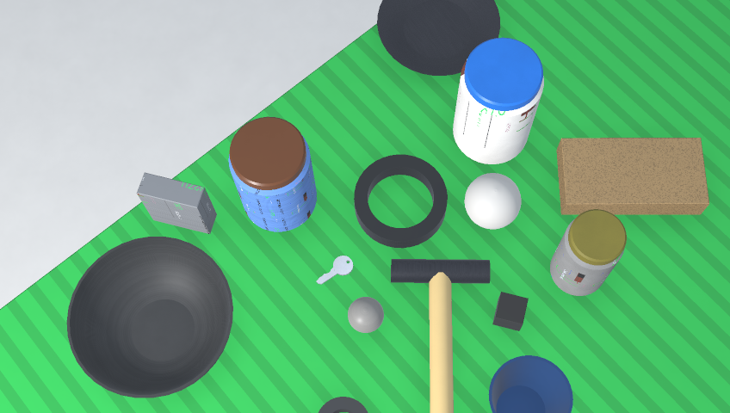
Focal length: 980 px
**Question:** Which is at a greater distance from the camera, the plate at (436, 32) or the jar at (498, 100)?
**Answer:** the plate

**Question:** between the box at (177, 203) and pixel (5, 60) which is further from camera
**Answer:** pixel (5, 60)

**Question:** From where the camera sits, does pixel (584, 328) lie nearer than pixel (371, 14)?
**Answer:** yep

